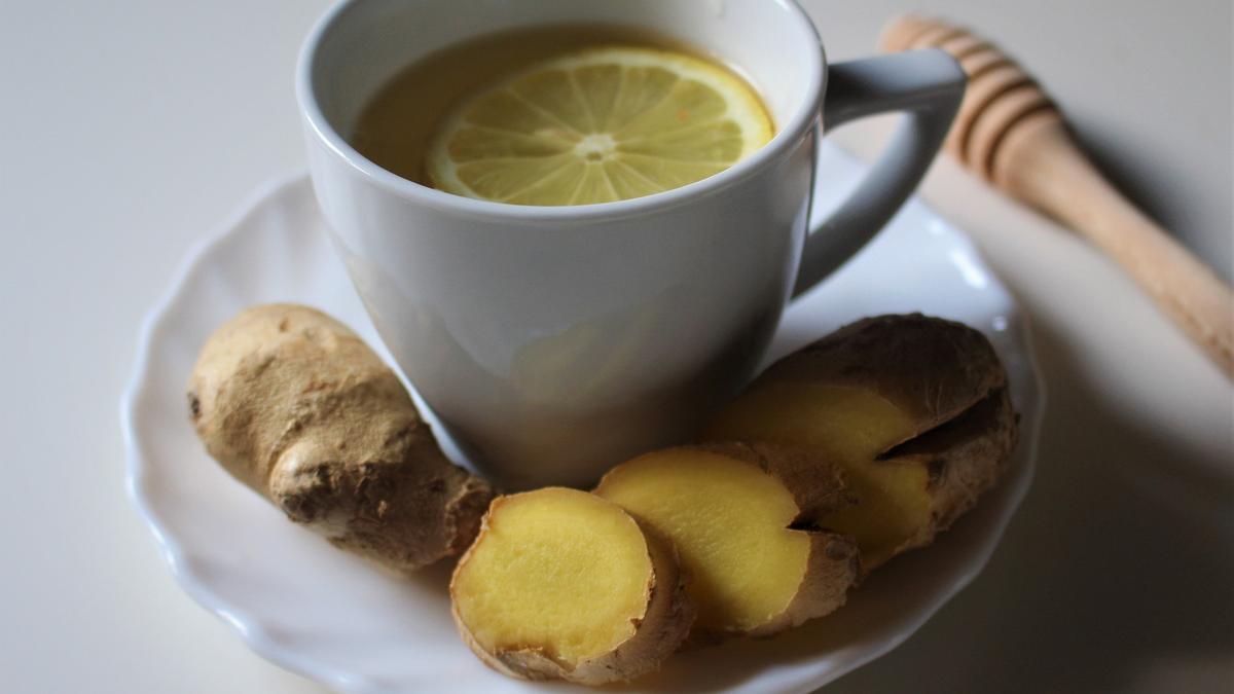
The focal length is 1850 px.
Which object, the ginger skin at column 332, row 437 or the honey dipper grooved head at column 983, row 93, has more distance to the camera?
the honey dipper grooved head
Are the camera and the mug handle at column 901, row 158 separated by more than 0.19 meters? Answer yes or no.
yes
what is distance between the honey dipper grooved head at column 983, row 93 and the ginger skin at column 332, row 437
0.153 meters
